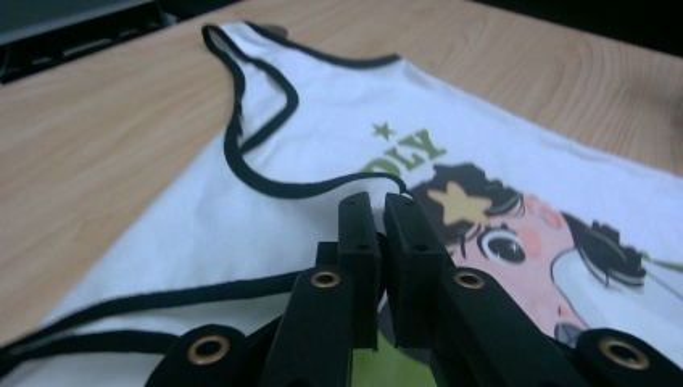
Operator: Determine whether point (389, 155) is positioned at a distance of less than 17 cm from the camera.
Robot: Nope.
Operator: Along the optical axis, what's the offset from point (271, 178) to point (640, 89), in centimeters? Leave out the unit.
Robot: 10.7
Operator: What is the depth value of point (86, 28), in centimeters? Leave out the unit.
Robot: 169.4
Operator: Does point (144, 76) or point (137, 23) sit farther from the camera?
Robot: point (137, 23)
Operator: Point (389, 155) to point (137, 23), how far, in centimeters? Leave out the unit.
Robot: 216.4
